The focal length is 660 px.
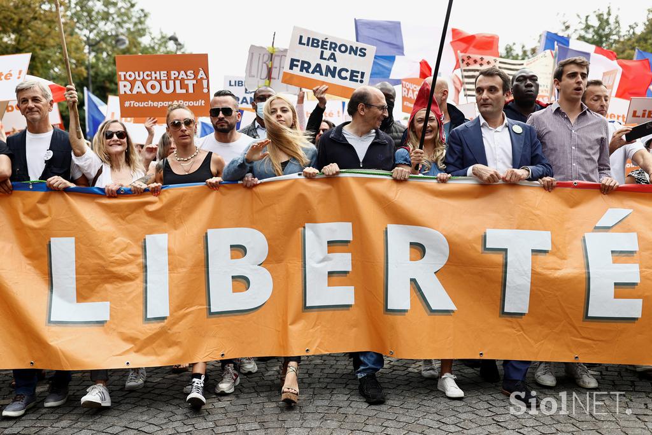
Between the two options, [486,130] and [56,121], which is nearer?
[486,130]

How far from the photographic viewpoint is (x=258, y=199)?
4996 mm

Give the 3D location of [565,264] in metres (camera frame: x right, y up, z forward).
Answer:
(1.75, -0.34, 4.82)

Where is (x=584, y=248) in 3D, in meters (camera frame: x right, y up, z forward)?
(1.91, -0.23, 4.86)

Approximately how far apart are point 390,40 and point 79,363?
33.5ft

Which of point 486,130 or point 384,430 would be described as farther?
point 486,130

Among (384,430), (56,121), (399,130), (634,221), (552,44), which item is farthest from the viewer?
(552,44)

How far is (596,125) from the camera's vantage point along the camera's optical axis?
5281 millimetres

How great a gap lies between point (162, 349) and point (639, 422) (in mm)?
3259

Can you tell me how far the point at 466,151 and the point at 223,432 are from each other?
8.87 feet

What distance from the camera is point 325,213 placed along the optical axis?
4984 mm

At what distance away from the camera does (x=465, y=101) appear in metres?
12.5

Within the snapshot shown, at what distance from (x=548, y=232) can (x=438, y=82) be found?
7.98 ft

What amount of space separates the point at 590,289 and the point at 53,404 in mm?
3992

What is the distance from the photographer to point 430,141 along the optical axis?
231 inches

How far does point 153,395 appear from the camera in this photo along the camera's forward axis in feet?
16.4

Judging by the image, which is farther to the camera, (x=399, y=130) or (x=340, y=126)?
(x=399, y=130)

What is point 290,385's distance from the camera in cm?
462

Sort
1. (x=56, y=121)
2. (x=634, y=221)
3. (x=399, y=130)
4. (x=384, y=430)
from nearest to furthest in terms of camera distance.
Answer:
1. (x=384, y=430)
2. (x=634, y=221)
3. (x=399, y=130)
4. (x=56, y=121)

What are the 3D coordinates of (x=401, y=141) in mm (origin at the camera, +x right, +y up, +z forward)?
(721, 724, 6309)

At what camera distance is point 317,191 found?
4996 millimetres

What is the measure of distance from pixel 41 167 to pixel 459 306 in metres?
3.39

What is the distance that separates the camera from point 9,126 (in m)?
9.34
